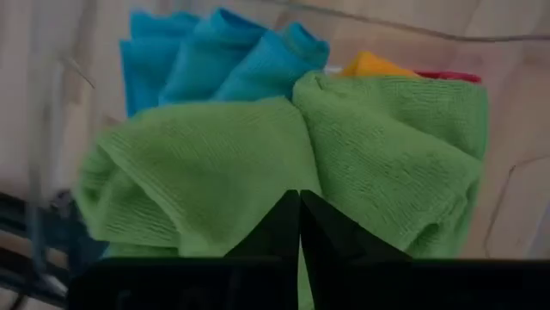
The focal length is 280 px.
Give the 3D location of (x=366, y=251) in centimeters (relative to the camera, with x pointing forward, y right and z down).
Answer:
(6.1, 2.0, 2.1)

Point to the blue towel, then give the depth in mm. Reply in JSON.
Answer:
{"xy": [215, 52], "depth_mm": 160}

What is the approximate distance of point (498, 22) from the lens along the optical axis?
21.4cm

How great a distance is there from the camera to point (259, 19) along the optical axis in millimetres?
215

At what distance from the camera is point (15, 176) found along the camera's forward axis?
0.238 m

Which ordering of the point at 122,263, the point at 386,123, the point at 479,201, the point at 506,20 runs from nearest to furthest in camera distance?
1. the point at 122,263
2. the point at 386,123
3. the point at 506,20
4. the point at 479,201

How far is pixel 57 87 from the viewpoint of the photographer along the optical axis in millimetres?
225

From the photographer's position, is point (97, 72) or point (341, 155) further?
point (97, 72)

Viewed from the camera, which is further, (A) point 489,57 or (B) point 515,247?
(B) point 515,247

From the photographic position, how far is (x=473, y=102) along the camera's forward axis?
14.4 cm

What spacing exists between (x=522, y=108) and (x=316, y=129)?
19.8cm

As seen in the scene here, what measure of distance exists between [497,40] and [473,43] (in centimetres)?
1.8

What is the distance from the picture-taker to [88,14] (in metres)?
0.215

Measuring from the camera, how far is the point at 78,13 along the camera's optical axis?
215 millimetres

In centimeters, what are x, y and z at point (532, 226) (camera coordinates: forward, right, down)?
(24.5, 22.7, 6.1)

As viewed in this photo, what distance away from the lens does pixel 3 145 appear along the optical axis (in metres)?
0.233

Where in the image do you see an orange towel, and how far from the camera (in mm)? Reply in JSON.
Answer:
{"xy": [370, 63], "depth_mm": 164}

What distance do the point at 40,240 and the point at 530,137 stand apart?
0.431m

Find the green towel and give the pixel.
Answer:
[215,172]

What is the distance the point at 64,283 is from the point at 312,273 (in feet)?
0.898
